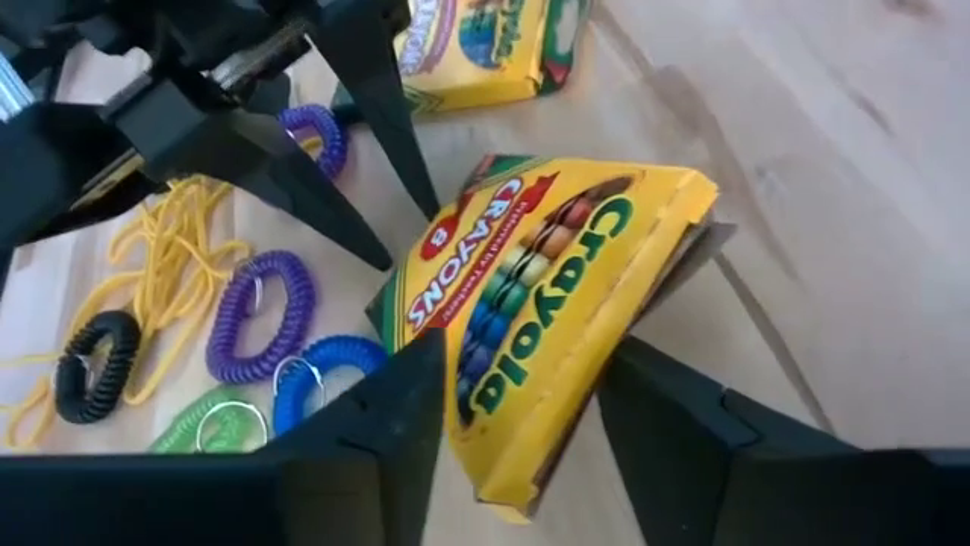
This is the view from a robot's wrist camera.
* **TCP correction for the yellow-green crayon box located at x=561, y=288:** right 0.5 cm and up 1.7 cm
